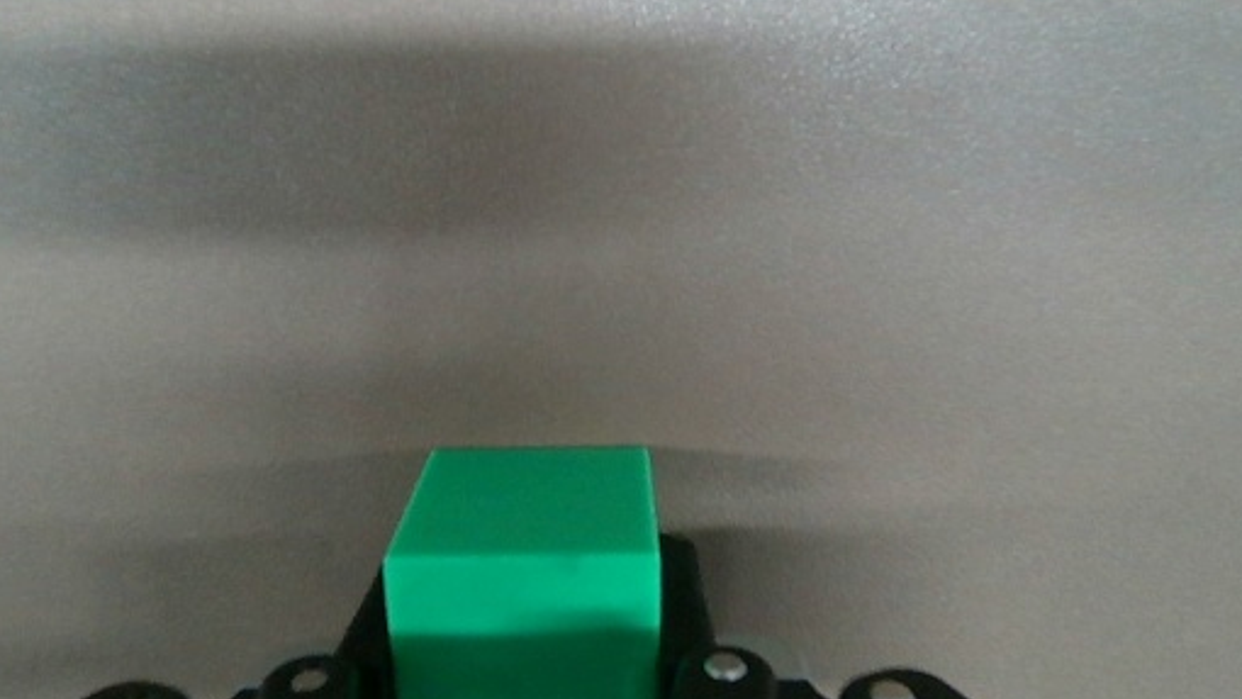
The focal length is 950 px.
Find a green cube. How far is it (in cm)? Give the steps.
Position in the image: (524, 600)
Edges: (385, 619), (661, 619)
Apparent span = 661 - 385 = 276 px
Real span ≈ 3.5 cm
Depth = focal length * real span / apparent span = 950 * 3.5 / 276 = 12.0 cm
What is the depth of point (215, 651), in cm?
15.4
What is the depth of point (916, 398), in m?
0.14
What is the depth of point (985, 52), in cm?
13.4
